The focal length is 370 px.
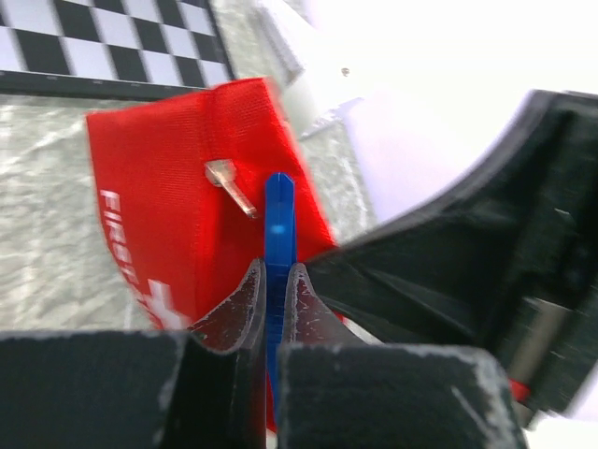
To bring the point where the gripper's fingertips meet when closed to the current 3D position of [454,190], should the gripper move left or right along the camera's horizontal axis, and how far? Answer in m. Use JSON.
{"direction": "right", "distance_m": 0.060}

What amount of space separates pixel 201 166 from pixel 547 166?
0.381 feet

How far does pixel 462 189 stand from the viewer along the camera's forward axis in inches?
4.71

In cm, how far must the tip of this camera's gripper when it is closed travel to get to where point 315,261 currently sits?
1.6

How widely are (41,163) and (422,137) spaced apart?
1.792 feet

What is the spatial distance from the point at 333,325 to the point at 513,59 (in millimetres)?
597

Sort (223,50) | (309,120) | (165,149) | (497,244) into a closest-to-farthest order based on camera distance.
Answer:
(497,244)
(165,149)
(223,50)
(309,120)

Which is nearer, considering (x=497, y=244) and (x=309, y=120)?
(x=497, y=244)

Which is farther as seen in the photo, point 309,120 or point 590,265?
point 309,120

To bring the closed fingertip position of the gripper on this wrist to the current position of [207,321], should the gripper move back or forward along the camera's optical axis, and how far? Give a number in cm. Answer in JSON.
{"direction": "back", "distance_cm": 6.3}

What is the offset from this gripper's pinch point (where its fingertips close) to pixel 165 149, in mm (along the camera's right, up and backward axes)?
(-50, 51, -6)

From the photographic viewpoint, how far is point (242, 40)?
1.683 ft

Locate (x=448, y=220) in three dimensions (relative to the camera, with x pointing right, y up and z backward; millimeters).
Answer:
(49, 2, -119)

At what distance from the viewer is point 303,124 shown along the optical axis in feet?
1.700

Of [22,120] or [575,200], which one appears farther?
[22,120]

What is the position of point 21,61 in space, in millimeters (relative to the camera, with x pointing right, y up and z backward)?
(-212, 127, -278)

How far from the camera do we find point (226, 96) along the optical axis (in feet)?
0.436

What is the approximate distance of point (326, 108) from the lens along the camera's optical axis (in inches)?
18.96

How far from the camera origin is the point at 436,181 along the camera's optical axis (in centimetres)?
62.4

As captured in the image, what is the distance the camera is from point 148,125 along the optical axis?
158 millimetres

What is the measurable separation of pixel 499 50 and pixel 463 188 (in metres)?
0.539

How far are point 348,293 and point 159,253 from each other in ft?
0.306

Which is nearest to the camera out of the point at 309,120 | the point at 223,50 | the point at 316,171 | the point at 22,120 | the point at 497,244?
the point at 497,244

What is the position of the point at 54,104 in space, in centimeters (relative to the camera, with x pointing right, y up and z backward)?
(-20.7, 10.4, -30.8)

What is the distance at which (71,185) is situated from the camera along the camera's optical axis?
30.1cm

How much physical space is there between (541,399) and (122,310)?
0.297 meters

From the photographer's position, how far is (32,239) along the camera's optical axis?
10.69 inches
